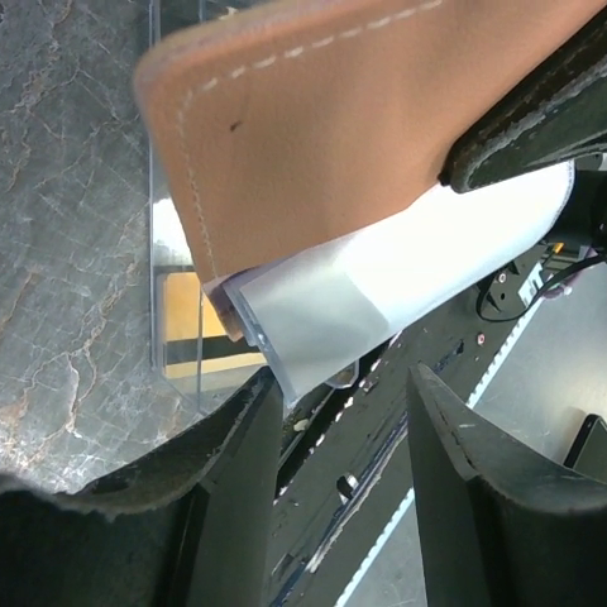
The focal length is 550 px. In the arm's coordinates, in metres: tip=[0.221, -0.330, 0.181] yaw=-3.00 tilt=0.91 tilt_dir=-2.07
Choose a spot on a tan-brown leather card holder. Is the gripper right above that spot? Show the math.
Tan-brown leather card holder: at (310, 100)
Going straight down, the gripper lands at: (143, 289)
Error right in the image ≈ -0.052 m (measured parallel to the ground, though from here the point appears right of the landing spot)
Error up in the image ≈ 0.057 m
Image right, in the arm's axes = (cos(yaw), sin(yaw)) = (cos(-3.00), sin(-3.00)) = (-0.990, -0.141)
Image up, in the arm's axes = (-sin(yaw), cos(yaw)) = (0.141, -0.990)
Move = error right * image right + error up * image up = -0.052 * (-0.990, -0.141) + 0.057 * (0.141, -0.990) = (0.060, -0.049) m
New position = tip + move = (0.221, -0.330) + (0.060, -0.049) = (0.281, -0.379) m
Distance to move = sqrt(0.060^2 + (-0.049)^2) = 0.077 m
Lined up (within 0.02 m)? 0.077 >= 0.02, so no
